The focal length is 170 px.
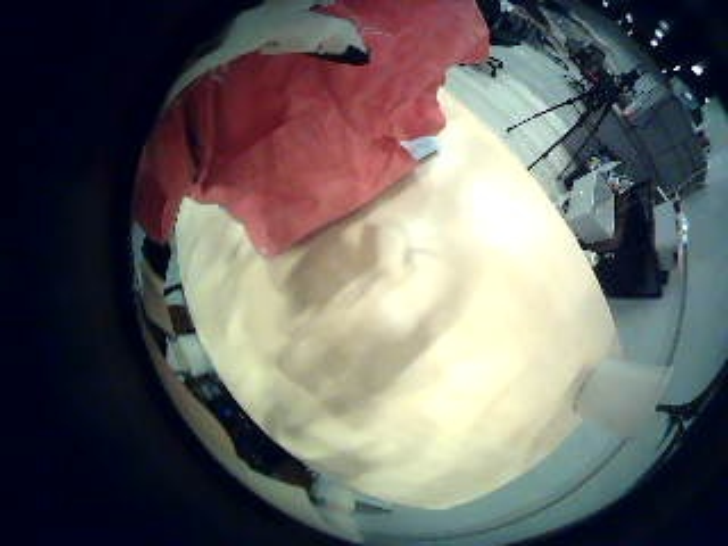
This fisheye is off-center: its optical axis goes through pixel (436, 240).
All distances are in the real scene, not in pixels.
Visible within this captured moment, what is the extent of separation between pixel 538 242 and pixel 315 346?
369 millimetres

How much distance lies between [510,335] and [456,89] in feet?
6.298

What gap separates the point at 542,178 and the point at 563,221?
49.62 inches

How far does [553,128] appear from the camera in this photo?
1453mm

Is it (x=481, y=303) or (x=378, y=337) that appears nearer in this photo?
(x=378, y=337)

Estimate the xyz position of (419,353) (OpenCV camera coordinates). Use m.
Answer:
(-0.022, 0.147, 0.196)

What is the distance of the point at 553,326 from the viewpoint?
0.238m

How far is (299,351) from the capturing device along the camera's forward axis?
16.3cm

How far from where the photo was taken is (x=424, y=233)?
0.743ft

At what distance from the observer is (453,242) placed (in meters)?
0.232

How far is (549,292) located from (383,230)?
279 mm

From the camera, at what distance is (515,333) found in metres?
0.224

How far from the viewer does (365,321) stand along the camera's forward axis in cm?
19.1

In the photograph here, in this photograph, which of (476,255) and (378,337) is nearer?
(378,337)

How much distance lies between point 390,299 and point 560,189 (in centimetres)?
165.3

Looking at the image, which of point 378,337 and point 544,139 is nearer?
point 378,337

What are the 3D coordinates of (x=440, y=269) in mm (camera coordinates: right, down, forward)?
(4, 38, 222)

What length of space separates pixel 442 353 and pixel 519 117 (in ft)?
6.570

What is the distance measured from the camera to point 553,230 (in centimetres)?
27.1

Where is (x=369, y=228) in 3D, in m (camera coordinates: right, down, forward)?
(-0.088, -0.015, 0.214)

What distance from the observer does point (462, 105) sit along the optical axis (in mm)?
290
